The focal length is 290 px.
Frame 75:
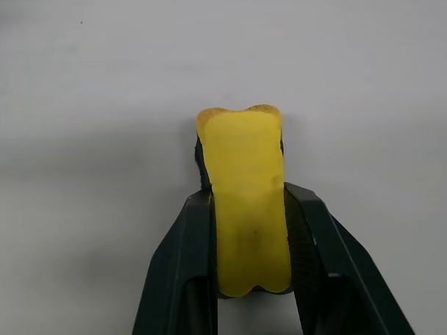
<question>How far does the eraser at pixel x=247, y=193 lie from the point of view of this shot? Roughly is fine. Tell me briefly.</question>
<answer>The eraser at pixel x=247, y=193 sits 9 cm from the camera.</answer>
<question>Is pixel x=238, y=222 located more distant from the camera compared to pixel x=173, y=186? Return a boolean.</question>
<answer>false</answer>
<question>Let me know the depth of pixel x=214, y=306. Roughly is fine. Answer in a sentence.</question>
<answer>In this image, the depth of pixel x=214, y=306 is roughly 7 cm.</answer>
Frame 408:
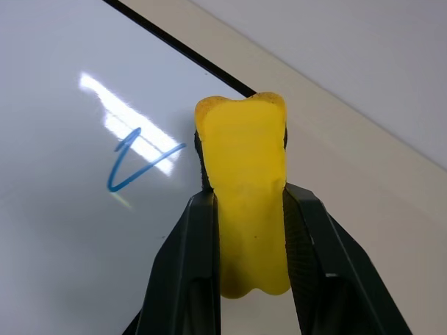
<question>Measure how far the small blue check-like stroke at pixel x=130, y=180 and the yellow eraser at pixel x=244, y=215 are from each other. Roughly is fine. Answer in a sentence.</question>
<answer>The segment joining the small blue check-like stroke at pixel x=130, y=180 and the yellow eraser at pixel x=244, y=215 has a length of 7 cm.</answer>
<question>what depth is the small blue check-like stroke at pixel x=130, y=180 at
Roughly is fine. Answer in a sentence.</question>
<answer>Relative to the camera, the small blue check-like stroke at pixel x=130, y=180 sits at a depth of 14 cm.</answer>
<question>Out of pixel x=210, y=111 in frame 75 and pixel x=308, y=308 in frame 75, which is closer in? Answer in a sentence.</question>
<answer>Between pixel x=210, y=111 in frame 75 and pixel x=308, y=308 in frame 75, the one that comes first in depth is pixel x=308, y=308 in frame 75.</answer>
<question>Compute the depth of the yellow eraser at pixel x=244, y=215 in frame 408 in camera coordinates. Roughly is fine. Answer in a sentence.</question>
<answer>The yellow eraser at pixel x=244, y=215 in frame 408 appears at a camera distance of 9 cm.</answer>
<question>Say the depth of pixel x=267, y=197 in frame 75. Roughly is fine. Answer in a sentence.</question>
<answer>Measured from the camera, pixel x=267, y=197 in frame 75 is 9 cm away.</answer>
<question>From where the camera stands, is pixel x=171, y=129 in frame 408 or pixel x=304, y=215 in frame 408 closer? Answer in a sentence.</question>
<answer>Between pixel x=171, y=129 in frame 408 and pixel x=304, y=215 in frame 408, the one closer to the camera is pixel x=304, y=215 in frame 408.</answer>
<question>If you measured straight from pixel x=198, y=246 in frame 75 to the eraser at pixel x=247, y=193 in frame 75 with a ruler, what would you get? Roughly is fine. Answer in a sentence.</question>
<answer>The estimated distance from the eraser at pixel x=247, y=193 in frame 75 to pixel x=198, y=246 in frame 75 is 3 cm.</answer>
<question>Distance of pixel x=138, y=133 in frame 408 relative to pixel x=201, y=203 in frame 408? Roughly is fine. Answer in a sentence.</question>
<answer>Taking depth into account, pixel x=201, y=203 in frame 408 and pixel x=138, y=133 in frame 408 are 7 cm apart.</answer>
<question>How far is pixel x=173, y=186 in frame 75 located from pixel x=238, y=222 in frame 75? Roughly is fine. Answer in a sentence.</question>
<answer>The 3D distance between pixel x=173, y=186 in frame 75 and pixel x=238, y=222 in frame 75 comes to 5 cm.</answer>
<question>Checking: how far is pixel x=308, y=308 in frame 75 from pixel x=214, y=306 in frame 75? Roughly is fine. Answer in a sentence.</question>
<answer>Between pixel x=308, y=308 in frame 75 and pixel x=214, y=306 in frame 75, the distance is 2 cm.</answer>
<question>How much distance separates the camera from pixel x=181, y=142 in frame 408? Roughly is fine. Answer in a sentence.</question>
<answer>Pixel x=181, y=142 in frame 408 has a depth from the camera of 14 cm.</answer>
